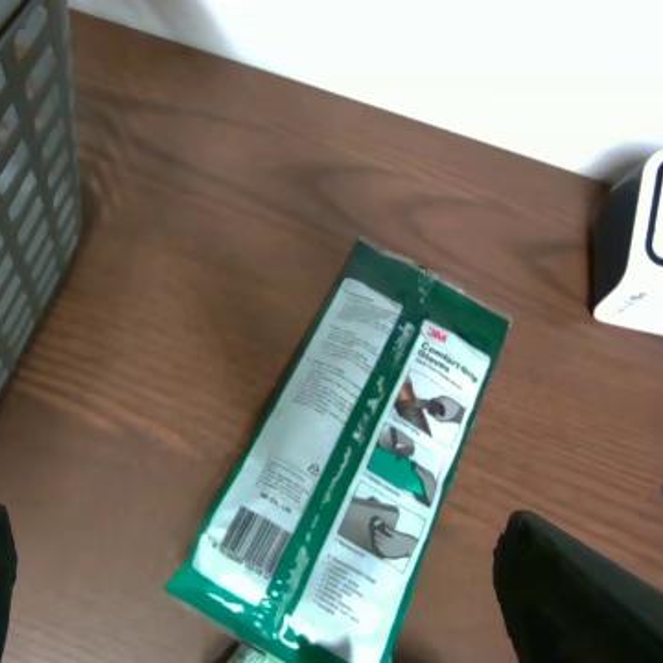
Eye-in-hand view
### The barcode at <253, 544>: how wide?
Somewhere near 35 millimetres.

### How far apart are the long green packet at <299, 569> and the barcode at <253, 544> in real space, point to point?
Just about 32 millimetres.

